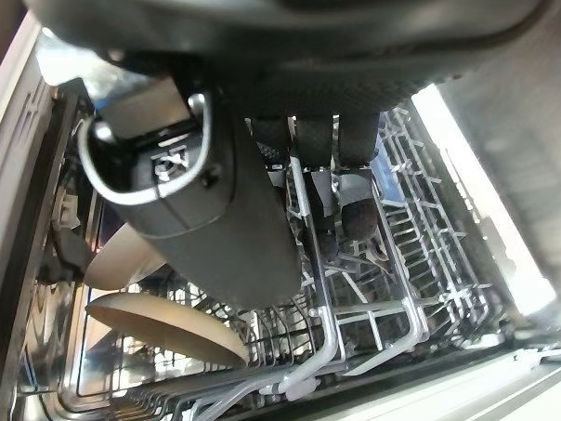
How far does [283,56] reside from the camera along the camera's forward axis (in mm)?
55

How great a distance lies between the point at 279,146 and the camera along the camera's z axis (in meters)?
0.113

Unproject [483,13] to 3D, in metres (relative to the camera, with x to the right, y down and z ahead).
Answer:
(0.033, -0.032, 0.047)

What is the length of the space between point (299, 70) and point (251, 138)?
0.85 inches

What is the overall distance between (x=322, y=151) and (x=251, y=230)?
2.25 inches

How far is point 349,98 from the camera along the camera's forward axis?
0.232ft

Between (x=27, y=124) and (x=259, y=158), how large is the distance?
0.640 ft

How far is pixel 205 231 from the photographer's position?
0.065 meters

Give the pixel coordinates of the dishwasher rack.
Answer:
(377,307)

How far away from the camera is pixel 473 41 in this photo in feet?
0.168

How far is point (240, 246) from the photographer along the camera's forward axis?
0.242ft

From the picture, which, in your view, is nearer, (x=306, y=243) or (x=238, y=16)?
(x=238, y=16)

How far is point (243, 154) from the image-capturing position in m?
0.067

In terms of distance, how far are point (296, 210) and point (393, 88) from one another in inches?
2.08

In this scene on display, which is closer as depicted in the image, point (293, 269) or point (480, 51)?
point (480, 51)

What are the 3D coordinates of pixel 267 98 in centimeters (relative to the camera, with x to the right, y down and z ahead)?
(-0.3, -2.7, 6.9)

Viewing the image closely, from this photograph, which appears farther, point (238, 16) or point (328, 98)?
point (328, 98)

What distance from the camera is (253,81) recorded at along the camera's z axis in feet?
0.204
